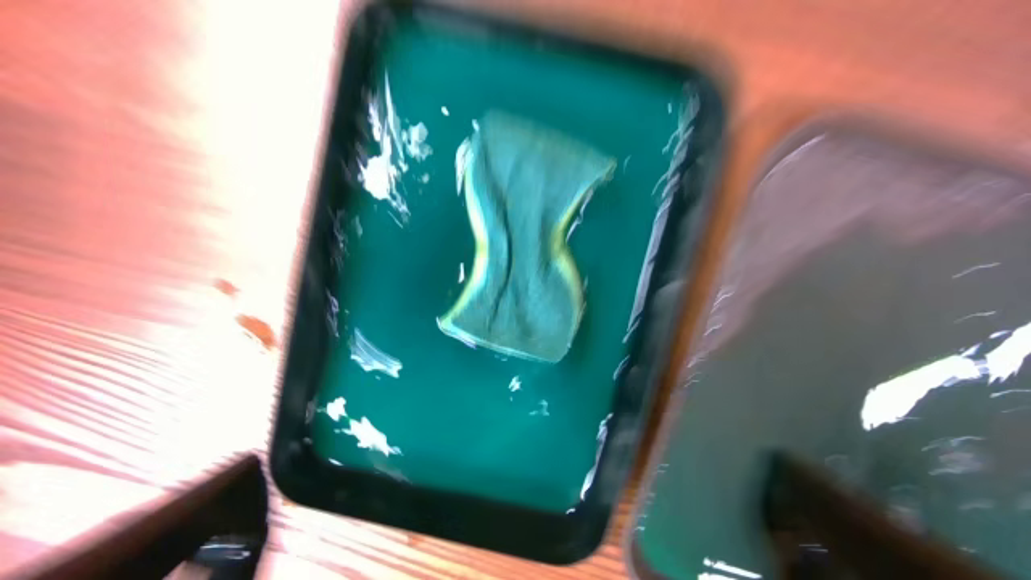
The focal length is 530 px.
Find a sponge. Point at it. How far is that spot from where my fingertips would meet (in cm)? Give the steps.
Where the fingertips would meet: pixel (511, 476), depth ~ 9.5 cm
Sponge: pixel (532, 176), depth ~ 25.6 cm
Ahead = object depth - fingertip depth = 25.6 - 9.5 = 16.1 cm
Right of the fingertips ~ 0.9 cm
Down from the fingertips ~ -9.0 cm
Total distance = sqrt(ahead**2 + right**2 + down**2) = sqrt(16.1**2 + 0.9**2 + (-9.0)**2) = 18.5 cm
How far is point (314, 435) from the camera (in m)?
0.305
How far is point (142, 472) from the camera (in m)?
0.320
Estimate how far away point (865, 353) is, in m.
0.294
